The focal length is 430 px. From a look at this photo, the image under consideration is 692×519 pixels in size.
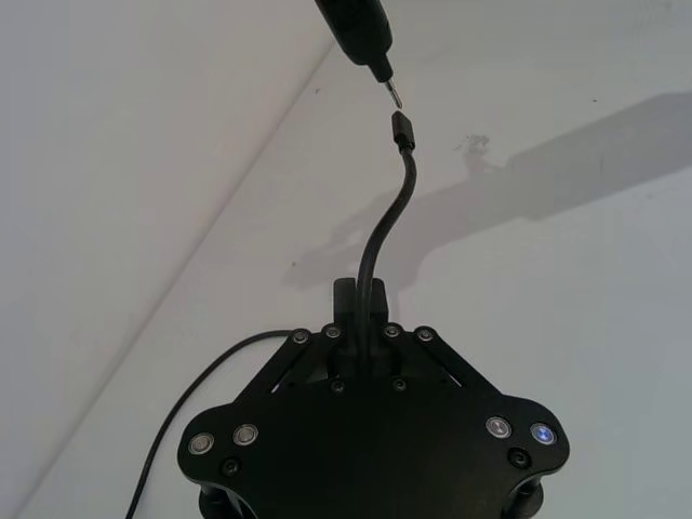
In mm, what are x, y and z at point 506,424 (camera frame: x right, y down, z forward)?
(38, 39, 100)

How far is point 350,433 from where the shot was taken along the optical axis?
0.099 metres

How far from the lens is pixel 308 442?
0.317ft

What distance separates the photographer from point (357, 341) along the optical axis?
142 mm

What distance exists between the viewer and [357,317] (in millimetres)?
147

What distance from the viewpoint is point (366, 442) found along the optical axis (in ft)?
0.318

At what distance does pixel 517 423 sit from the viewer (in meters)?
0.100

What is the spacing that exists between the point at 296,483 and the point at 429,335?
0.070 m

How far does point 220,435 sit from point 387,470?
40 millimetres

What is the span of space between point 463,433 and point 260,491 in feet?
0.155

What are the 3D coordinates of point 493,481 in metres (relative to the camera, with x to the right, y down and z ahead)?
(0.031, 0.046, 0.089)

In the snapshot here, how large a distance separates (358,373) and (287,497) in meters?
0.052

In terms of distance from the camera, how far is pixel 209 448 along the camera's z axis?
9.7 cm

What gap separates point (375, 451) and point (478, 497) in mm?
23

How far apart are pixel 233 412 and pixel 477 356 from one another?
0.673ft

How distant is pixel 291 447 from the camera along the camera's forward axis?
96mm

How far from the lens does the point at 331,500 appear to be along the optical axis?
0.280 ft

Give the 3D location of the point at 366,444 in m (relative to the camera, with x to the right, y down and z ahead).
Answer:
(0.005, 0.042, 0.096)
